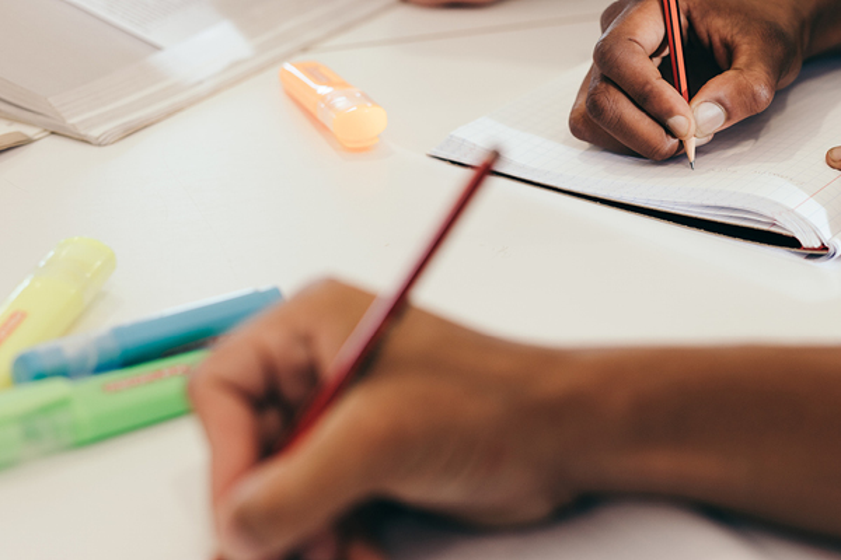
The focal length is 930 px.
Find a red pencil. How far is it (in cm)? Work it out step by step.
Position in the image: (379, 319)
Endpoints: (286, 448), (496, 151)
Size in the image = √((496 − 286)² + (448 − 151)²) = 364 px
Real size ≈ 11.5 cm
Distance from the camera = focal length × real size / size in the image = 930 × 11.5 / 364 = 29.4 cm
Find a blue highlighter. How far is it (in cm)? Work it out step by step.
Position in the image: (142, 338)
Endpoints: (13, 374), (279, 298)
Size in the image = √((279 − 13)² + (374 − 298)²) = 277 px
Real size ≈ 11.5 cm
Distance from the camera = focal length × real size / size in the image = 930 × 11.5 / 277 = 38.6 cm
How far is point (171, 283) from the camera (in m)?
0.472
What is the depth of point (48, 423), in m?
0.361
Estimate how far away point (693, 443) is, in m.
0.326
